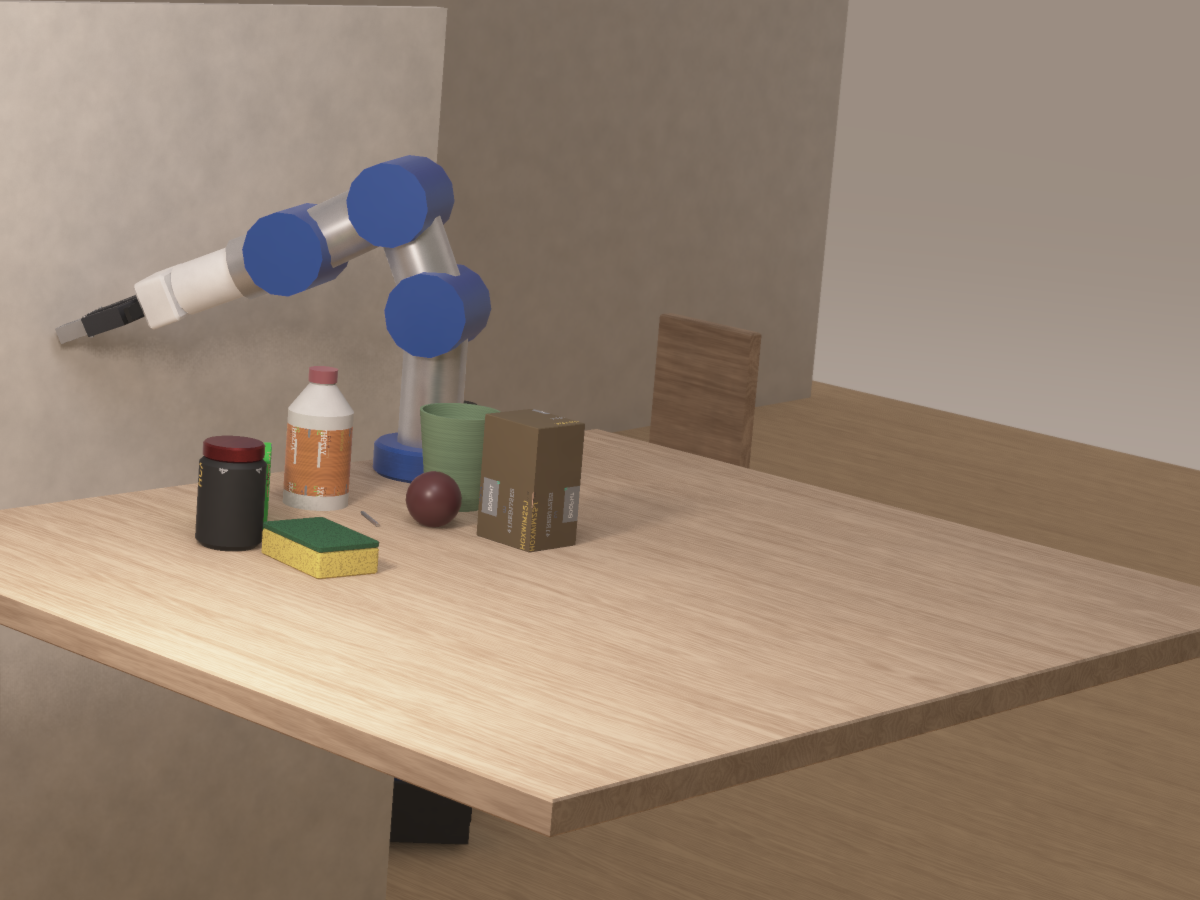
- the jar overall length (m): 0.11
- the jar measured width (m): 0.06
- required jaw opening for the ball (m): 0.06
